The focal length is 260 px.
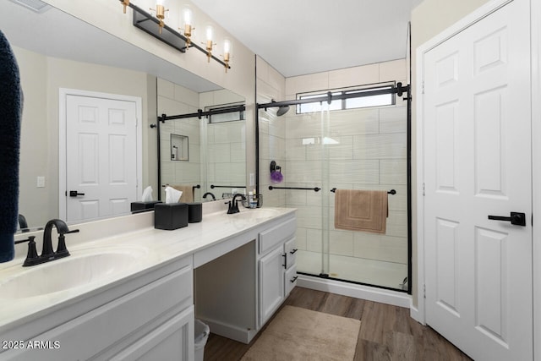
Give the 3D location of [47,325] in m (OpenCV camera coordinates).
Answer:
(-0.56, 0.37, 0.67)

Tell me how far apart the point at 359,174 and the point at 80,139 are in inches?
94.1

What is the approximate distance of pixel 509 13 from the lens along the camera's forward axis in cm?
141

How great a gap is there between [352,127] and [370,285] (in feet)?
5.30

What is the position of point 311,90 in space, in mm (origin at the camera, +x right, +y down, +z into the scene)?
(540, -1180, 3484)

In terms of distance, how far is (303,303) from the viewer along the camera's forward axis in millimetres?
2420

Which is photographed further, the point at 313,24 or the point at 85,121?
the point at 313,24

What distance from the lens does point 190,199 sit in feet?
6.63

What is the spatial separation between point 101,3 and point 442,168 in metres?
2.28

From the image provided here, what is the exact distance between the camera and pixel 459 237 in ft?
5.64

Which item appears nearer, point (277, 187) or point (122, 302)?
point (122, 302)

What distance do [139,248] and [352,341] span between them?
1571 millimetres

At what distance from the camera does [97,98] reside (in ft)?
4.41

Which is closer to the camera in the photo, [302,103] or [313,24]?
[313,24]

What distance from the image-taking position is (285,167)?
10.6ft

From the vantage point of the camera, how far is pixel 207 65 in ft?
7.22

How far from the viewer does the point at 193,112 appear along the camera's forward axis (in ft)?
6.75

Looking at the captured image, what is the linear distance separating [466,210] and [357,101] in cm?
163

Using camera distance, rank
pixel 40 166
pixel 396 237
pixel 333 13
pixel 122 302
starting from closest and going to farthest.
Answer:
pixel 122 302
pixel 40 166
pixel 333 13
pixel 396 237

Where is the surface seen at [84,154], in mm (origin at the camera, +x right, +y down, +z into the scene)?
(-912, -128, 1294)

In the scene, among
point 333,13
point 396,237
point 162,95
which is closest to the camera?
point 162,95

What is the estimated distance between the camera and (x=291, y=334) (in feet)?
6.31

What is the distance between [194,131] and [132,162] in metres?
0.67
